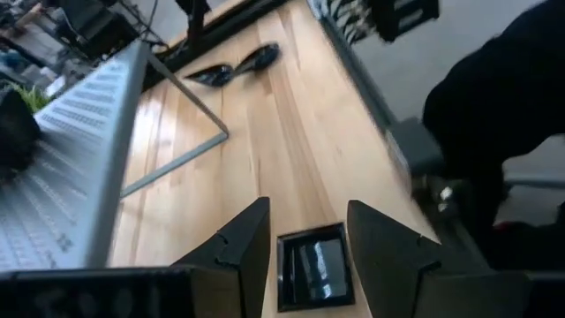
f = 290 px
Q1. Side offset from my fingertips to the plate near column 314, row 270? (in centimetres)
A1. 1.3 cm right

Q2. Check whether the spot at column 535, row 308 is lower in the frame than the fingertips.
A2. yes

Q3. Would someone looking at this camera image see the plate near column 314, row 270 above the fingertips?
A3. no

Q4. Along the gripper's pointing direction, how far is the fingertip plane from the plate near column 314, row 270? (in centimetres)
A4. roughly 8.9 cm

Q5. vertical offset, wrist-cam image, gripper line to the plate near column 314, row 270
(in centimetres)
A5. 10.5 cm down

